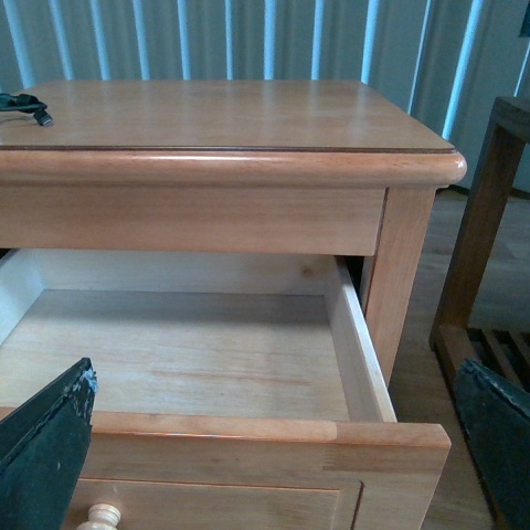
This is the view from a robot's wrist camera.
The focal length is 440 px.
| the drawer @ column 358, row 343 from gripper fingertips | 247mm. |
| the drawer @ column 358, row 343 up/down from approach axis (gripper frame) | Down by 143mm. |
